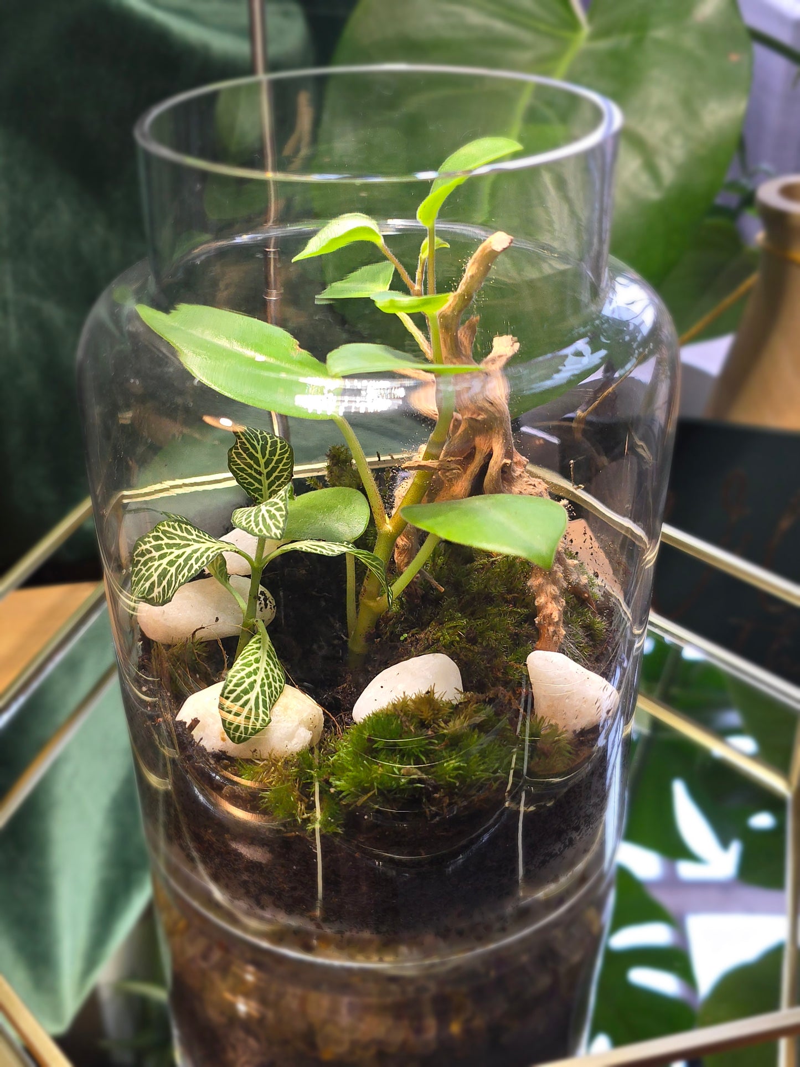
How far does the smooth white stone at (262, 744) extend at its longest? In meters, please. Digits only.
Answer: 0.045
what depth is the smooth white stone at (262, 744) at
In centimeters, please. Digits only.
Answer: 45.5
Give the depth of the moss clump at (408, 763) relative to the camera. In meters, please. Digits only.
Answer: 0.450
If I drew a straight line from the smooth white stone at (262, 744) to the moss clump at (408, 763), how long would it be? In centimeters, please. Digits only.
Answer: 4.6
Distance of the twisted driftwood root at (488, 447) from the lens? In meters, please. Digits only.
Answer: 0.457
